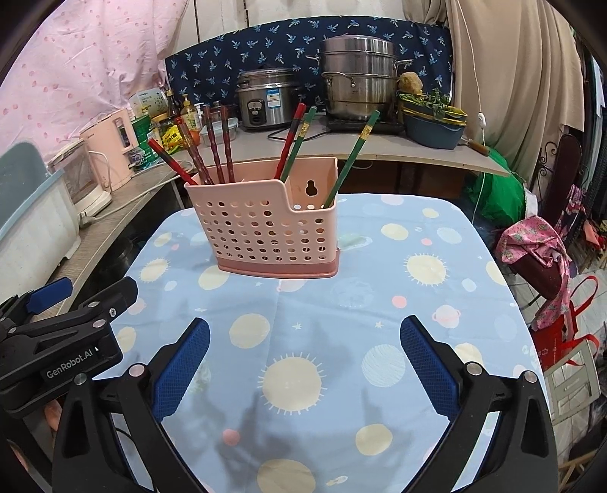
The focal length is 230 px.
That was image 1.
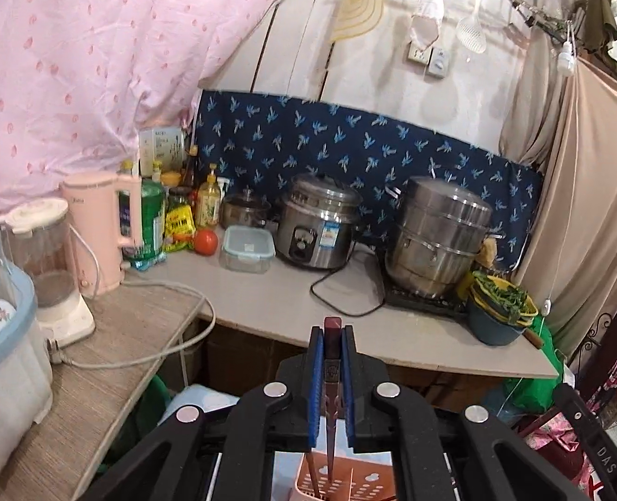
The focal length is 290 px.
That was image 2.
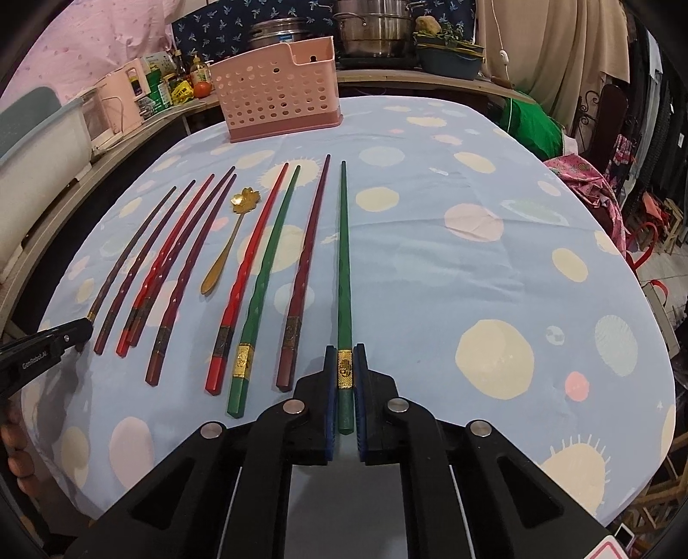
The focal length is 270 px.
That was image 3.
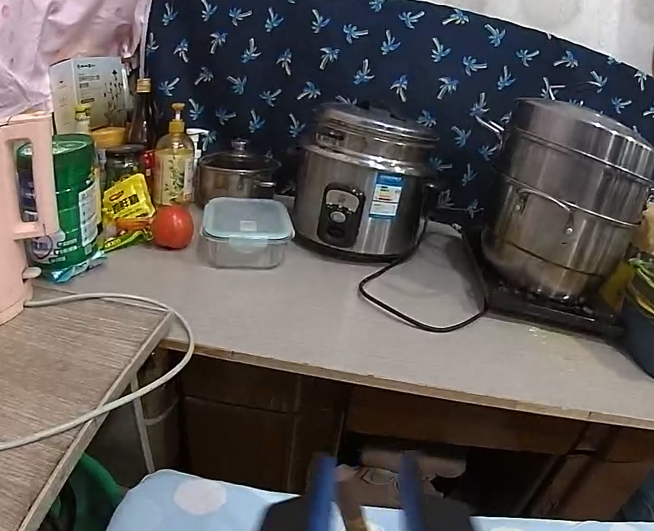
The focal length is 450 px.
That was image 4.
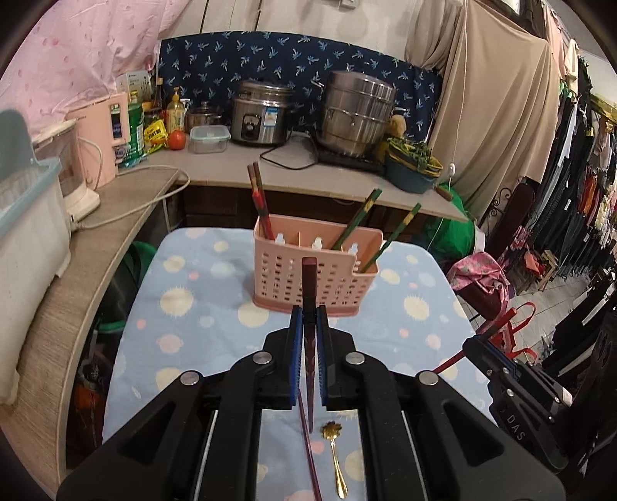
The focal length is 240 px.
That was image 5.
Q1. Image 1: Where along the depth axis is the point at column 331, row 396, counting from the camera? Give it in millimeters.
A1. 204 mm

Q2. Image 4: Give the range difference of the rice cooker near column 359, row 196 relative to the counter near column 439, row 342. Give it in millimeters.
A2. 136 mm

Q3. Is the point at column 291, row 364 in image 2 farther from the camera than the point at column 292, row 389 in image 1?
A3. nope

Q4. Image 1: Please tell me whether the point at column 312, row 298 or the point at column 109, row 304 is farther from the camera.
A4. the point at column 312, row 298

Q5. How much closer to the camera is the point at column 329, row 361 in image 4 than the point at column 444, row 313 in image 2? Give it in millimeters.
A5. 245 mm

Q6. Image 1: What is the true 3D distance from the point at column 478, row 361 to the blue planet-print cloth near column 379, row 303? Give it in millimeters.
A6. 150 mm

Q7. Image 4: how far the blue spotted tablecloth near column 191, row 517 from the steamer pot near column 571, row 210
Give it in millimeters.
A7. 653 mm

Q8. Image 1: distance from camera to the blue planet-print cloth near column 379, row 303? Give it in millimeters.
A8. 278 mm

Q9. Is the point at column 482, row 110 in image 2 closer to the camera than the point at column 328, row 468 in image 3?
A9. nope

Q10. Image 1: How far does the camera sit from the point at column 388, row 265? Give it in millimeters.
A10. 322 mm

